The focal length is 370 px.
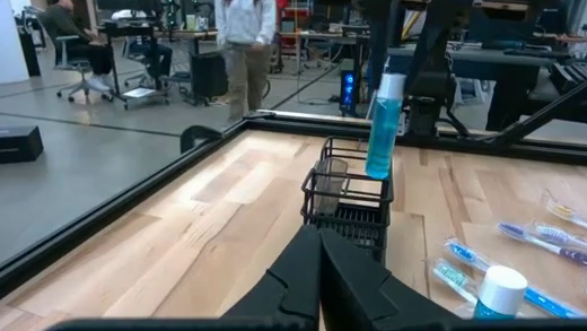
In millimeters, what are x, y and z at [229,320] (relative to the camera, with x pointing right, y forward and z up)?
(-6, 35, -15)

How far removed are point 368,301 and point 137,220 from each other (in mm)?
480

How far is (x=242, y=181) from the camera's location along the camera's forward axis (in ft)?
2.014

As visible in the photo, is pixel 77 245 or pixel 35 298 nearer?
pixel 35 298

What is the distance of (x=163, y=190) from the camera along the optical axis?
56.8 cm

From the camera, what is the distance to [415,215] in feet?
1.728

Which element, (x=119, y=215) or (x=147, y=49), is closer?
(x=119, y=215)

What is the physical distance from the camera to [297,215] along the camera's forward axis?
20.55 inches

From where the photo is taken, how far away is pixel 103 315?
12.94 inches

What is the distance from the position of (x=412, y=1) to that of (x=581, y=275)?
0.361 metres

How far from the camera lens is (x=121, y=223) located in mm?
477

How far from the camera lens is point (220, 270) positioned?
39.8 cm

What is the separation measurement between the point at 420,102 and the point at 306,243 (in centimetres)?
79.2

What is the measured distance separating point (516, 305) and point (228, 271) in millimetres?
272

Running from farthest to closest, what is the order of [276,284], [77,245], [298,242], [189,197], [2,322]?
[189,197] → [77,245] → [2,322] → [298,242] → [276,284]

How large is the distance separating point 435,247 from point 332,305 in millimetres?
410

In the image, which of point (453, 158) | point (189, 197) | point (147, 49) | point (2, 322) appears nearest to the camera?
point (2, 322)

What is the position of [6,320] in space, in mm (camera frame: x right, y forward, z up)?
(-261, 317, -141)

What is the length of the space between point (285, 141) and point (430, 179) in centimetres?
31.6

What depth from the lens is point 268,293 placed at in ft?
0.215

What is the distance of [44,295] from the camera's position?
34.8cm

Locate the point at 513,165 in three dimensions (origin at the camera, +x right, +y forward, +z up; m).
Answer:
(0.428, 0.720, 0.000)
